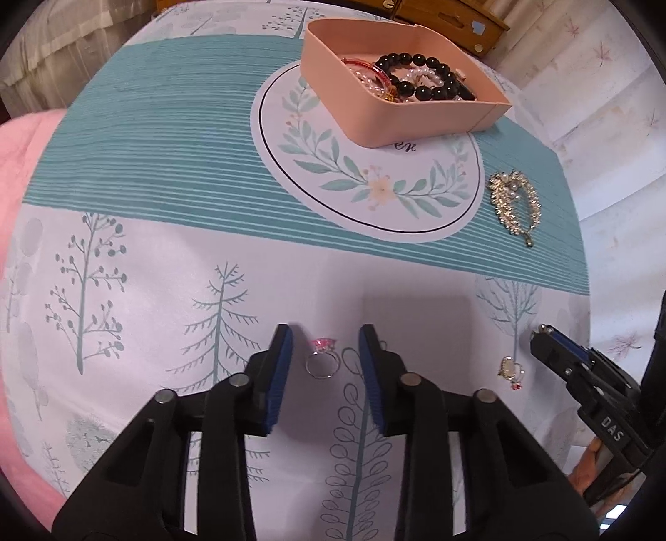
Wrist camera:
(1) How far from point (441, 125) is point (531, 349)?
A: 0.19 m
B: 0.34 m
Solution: A
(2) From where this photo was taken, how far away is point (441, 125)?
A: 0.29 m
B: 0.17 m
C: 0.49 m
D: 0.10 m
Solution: B
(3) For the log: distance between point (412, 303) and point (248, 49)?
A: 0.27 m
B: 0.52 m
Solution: A
